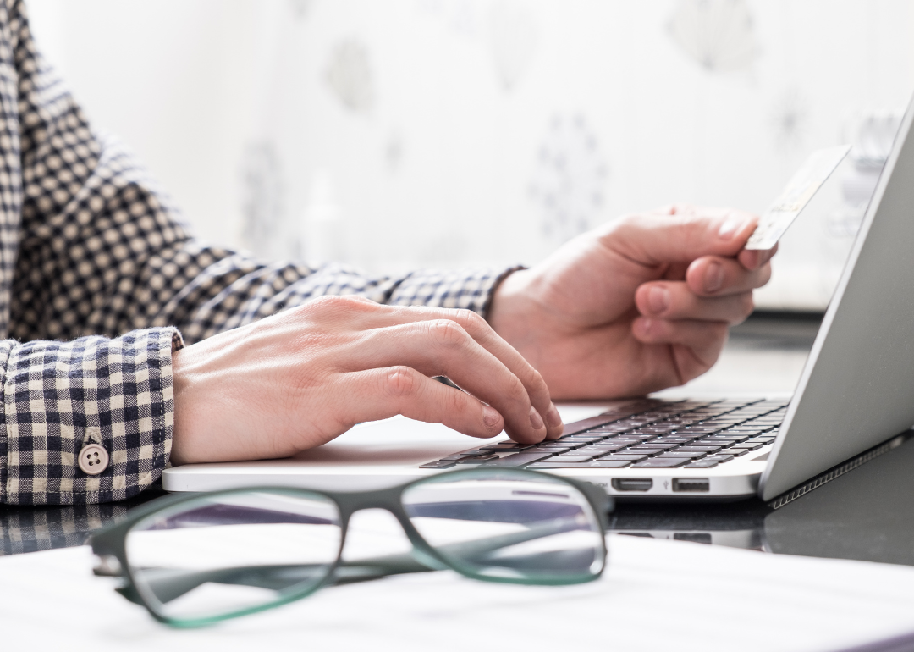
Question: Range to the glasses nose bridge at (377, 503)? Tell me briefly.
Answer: Around 373mm.

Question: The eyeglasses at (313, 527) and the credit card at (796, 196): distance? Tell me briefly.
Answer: Estimated: 359mm.

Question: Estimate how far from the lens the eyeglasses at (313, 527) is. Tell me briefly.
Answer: 378mm.

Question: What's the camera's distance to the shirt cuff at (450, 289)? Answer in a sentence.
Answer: The camera is 773mm from the shirt cuff at (450, 289).

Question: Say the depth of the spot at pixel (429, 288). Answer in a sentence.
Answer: Its depth is about 781mm.

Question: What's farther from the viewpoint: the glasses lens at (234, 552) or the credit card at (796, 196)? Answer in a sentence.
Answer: The farther one is the credit card.

